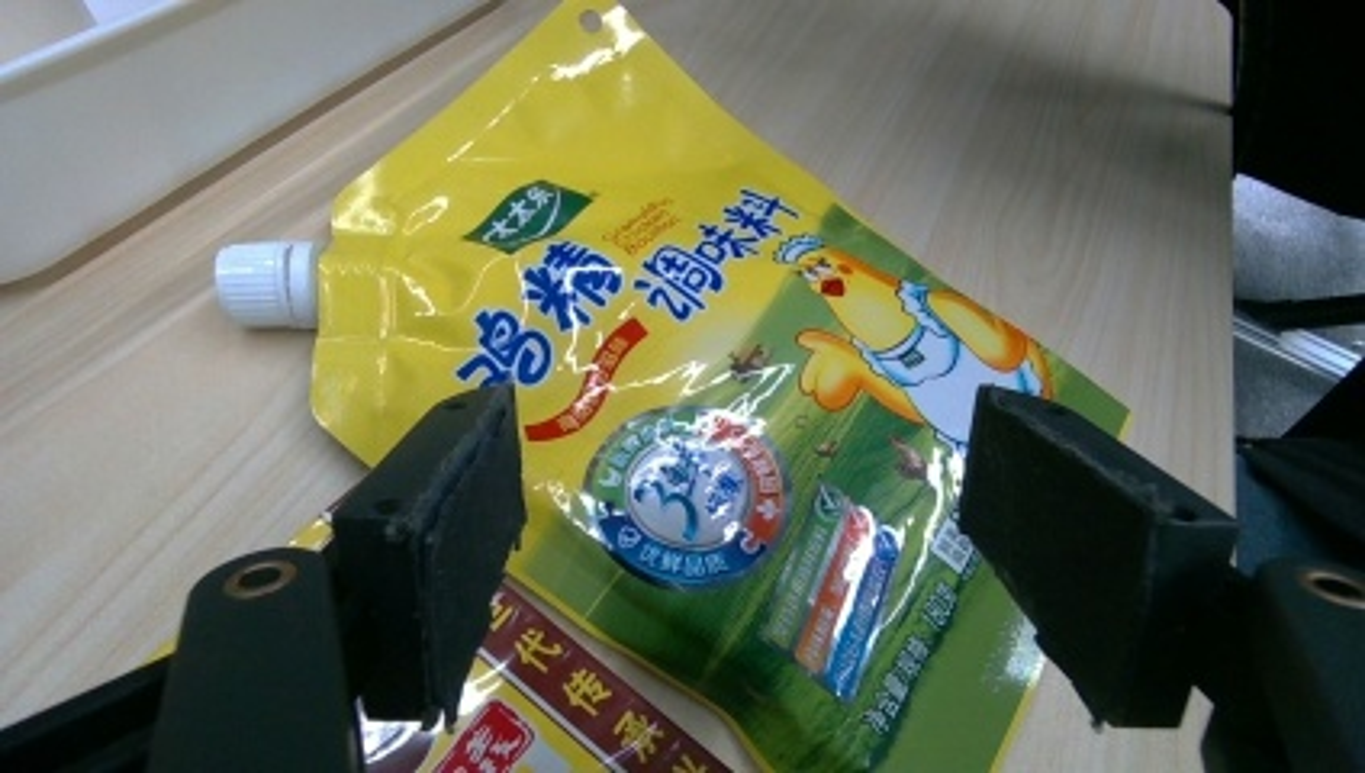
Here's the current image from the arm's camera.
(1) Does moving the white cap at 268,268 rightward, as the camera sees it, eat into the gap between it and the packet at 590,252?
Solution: yes
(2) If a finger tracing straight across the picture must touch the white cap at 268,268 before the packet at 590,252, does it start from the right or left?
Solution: left
